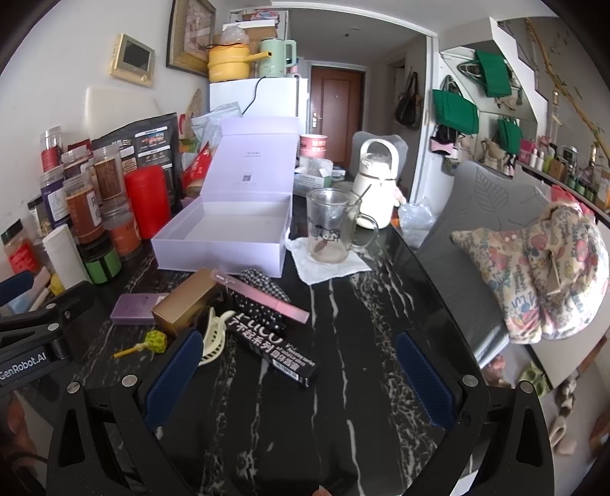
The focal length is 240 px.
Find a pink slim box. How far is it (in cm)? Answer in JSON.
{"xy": [266, 295], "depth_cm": 28.0}
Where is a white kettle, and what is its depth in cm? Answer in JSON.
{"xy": [376, 183], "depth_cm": 44.1}
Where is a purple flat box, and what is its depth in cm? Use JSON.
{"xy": [133, 308], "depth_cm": 26.2}
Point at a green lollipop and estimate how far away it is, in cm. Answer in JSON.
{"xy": [154, 341], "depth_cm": 21.7}
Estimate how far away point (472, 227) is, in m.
0.450
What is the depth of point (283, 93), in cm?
95.4
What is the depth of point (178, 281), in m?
0.339
